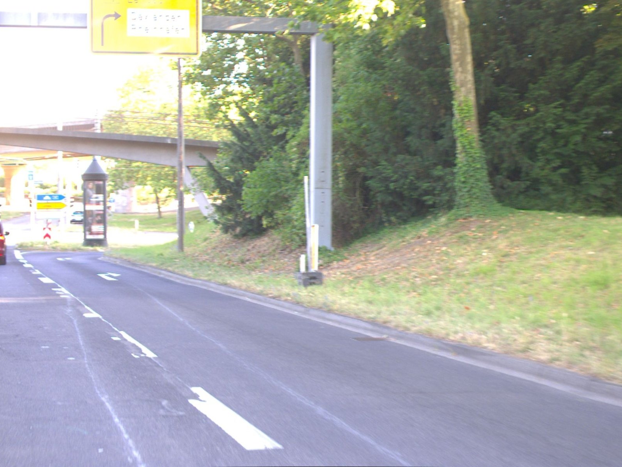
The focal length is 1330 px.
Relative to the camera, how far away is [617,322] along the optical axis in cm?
1550

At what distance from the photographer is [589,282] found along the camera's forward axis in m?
19.2

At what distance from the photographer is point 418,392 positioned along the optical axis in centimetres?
1180

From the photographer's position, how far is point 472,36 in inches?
1129

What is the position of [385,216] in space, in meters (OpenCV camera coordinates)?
(1.93, -0.45, 34.69)

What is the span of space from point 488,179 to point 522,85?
4.55 metres

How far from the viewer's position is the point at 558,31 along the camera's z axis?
30.4m

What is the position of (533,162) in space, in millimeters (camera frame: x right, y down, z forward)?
(5081, -1601, 30437)

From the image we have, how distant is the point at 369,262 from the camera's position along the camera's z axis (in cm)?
2944

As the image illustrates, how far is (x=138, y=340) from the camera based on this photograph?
55.1ft

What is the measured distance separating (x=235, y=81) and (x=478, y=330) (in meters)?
38.5

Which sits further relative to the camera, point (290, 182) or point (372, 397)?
point (290, 182)

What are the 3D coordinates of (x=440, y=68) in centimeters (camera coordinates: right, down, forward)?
(319, -404, 3282)

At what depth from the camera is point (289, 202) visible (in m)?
40.3

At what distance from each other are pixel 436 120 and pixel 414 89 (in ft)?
4.77

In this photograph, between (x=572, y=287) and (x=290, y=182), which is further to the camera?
(x=290, y=182)

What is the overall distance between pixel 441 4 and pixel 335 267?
7.13 meters

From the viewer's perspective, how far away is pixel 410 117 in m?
33.7

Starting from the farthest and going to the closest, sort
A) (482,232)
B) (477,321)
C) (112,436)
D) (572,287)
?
(482,232)
(572,287)
(477,321)
(112,436)

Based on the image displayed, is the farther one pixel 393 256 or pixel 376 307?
pixel 393 256

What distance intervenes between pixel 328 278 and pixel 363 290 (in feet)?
5.77

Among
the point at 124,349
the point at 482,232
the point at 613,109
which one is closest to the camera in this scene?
the point at 124,349

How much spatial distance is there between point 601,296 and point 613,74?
14.1 meters
